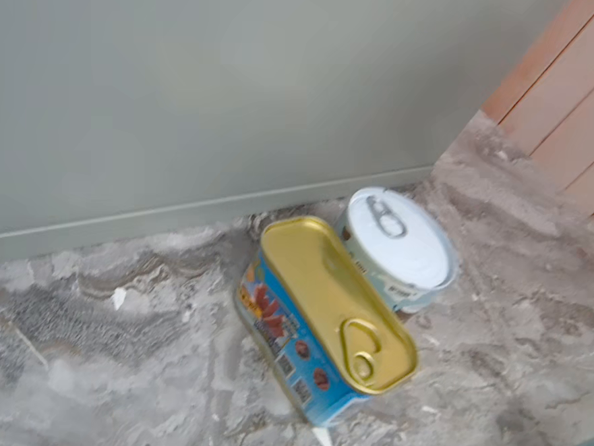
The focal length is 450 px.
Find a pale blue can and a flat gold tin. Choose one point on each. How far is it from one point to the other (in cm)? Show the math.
Pale blue can: at (397, 247), depth ≈ 27.1 cm
Flat gold tin: at (332, 303), depth ≈ 24.0 cm
Gap across the image ≈ 5.2 cm
Depth gap = 27.1 − 24.0 = 3.1 cm
Total distance = √(gap across the image² + depth gap²) = √(5.2² + 3.1²) = 6.1 cm
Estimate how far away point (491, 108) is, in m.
0.738
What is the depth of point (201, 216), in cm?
29.8
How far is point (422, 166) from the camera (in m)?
0.437
